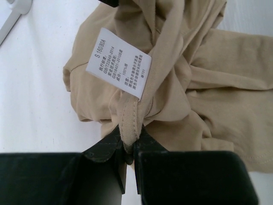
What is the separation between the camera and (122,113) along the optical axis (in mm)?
103

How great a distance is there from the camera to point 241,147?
17.3cm

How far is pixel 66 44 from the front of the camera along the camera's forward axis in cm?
32.8

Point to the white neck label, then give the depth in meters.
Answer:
[117,61], 0.093 meters

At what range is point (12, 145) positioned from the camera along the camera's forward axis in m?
0.436

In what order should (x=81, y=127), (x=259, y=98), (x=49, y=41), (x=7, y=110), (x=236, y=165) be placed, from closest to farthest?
1. (x=236, y=165)
2. (x=259, y=98)
3. (x=81, y=127)
4. (x=49, y=41)
5. (x=7, y=110)

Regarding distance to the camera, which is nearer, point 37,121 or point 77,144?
point 77,144

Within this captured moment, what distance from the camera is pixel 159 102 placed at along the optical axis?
14.2cm

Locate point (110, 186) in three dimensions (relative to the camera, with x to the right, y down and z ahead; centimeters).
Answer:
(-1.0, 3.0, 6.1)

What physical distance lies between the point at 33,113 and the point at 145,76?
37.8cm

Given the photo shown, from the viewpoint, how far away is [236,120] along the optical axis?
6.84 inches

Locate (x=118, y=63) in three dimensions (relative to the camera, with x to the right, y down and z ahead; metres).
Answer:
(-0.011, -0.023, 0.093)

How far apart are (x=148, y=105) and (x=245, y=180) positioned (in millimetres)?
89

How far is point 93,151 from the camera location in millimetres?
80

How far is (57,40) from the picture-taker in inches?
13.41

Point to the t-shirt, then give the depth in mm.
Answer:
[205, 94], 194 mm

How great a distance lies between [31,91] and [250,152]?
0.436 metres

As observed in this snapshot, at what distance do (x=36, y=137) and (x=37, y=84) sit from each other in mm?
121

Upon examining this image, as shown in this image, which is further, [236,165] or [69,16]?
[69,16]
